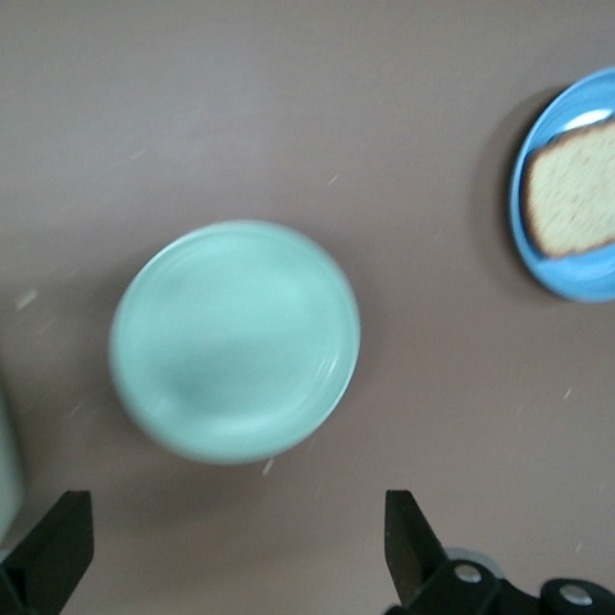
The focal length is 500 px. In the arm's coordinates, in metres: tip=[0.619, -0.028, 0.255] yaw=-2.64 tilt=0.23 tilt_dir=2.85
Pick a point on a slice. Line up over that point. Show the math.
Slice: pixel (597, 178)
Going straight down, the gripper lands at: (207, 312)
Offset right in the image ≈ 0.340 m
Offset up in the image ≈ 0.102 m
Image right, in the arm's axes = (cos(yaw), sin(yaw)) = (cos(-2.64), sin(-2.64)) = (-0.877, -0.481)
Image up, in the arm's axes = (-sin(yaw), cos(yaw)) = (0.481, -0.877)
Move = offset right × image right + offset up × image up = 0.340 × (-0.877, -0.481) + 0.102 × (0.481, -0.877) = (-0.249, -0.253) m
New position = tip + move = (0.619, -0.028) + (-0.249, -0.253) = (0.370, -0.281) m
Length of the move = √((-0.249)² + (-0.253)²) = 0.355 m
Already lined up (within 0.02 m)? 0.355 ≥ 0.02, so no
